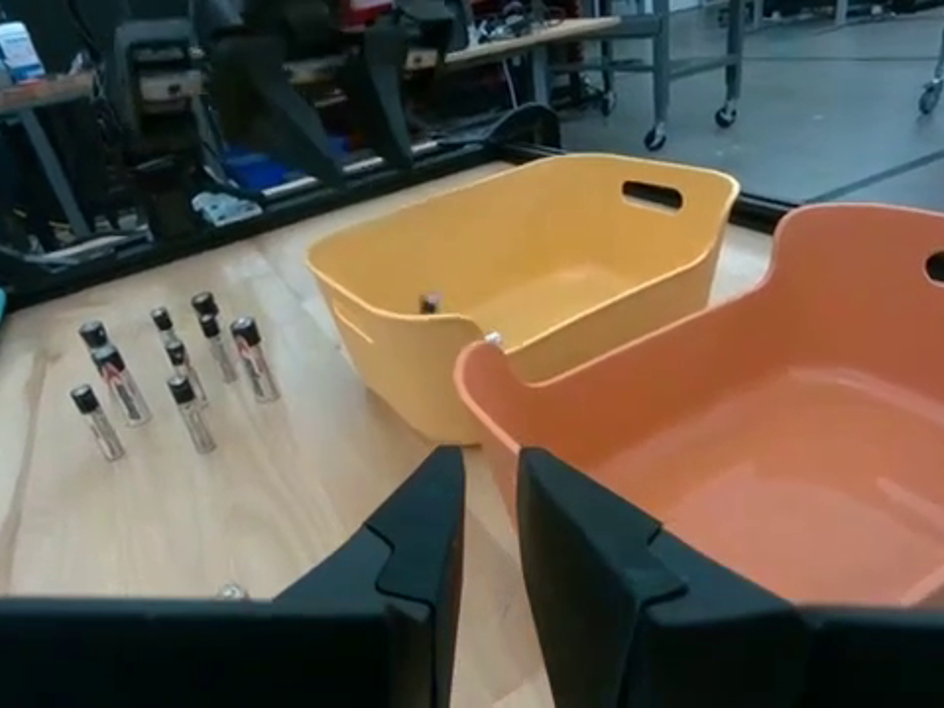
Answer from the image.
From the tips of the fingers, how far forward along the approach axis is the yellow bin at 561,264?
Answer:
The yellow bin at 561,264 lies ahead of the gripper tips, along the gripper axis, by 32.4 centimetres.
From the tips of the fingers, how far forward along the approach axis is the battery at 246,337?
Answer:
The battery at 246,337 lies ahead of the gripper tips, along the gripper axis, by 23.4 centimetres.
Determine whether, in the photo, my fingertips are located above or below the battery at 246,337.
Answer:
In the photo, the fingertips are below the battery at 246,337.
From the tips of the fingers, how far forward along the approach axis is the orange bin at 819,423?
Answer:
The orange bin at 819,423 lies ahead of the gripper tips, along the gripper axis, by 14.4 centimetres.
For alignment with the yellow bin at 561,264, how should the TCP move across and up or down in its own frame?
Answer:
The sideways and vertical offset from the gripper's axis to the yellow bin at 561,264 is 7.5 centimetres right and 3.6 centimetres down.
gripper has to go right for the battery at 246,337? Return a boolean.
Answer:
False
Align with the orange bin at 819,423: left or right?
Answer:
To center on the orange bin at 819,423, the arm must translate right.
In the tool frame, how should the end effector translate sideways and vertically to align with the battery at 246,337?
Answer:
The sideways and vertical offset from the gripper's axis to the battery at 246,337 is 11.2 centimetres left and 5.7 centimetres down.
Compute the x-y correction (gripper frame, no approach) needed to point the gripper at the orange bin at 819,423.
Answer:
In the end effector's frame, pointing the fingers straight at the orange bin at 819,423 calls for a shift of 15.2 centimetres right and 6.4 centimetres down.
